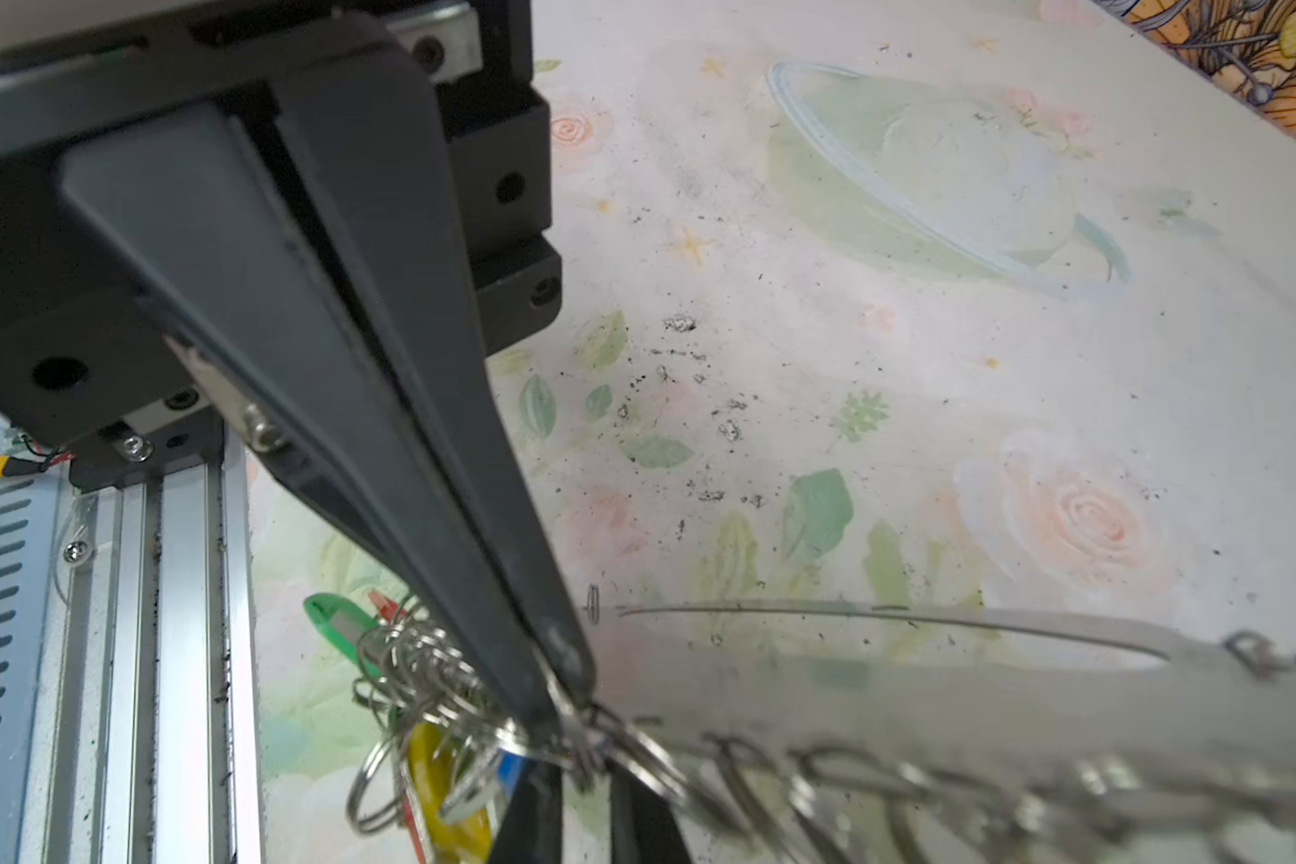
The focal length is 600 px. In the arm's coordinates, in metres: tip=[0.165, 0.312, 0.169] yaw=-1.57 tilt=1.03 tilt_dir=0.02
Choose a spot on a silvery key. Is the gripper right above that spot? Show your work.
Silvery key: pixel (474, 787)
Spot straight below the gripper: (576, 763)
Offset right in the image: about -0.020 m
Offset up in the image: about -0.002 m
Image right, in the arm's axes = (cos(yaw), sin(yaw)) = (cos(-1.57), sin(-1.57)) = (0.001, -1.000)
Image up, in the arm's axes = (-sin(yaw), cos(yaw)) = (1.000, 0.001)
Move = offset right * image right + offset up * image up = -0.020 * (0.001, -1.000) + (-0.002) * (1.000, 0.001) = (-0.002, 0.020) m
Target = tip + move = (0.165, 0.312) + (-0.002, 0.020) = (0.163, 0.332) m
Distance to move = sqrt((-0.002)^2 + 0.020^2) = 0.02010 m
Lined up (within 0.02 m)? 0.02010 >= 0.02, so no
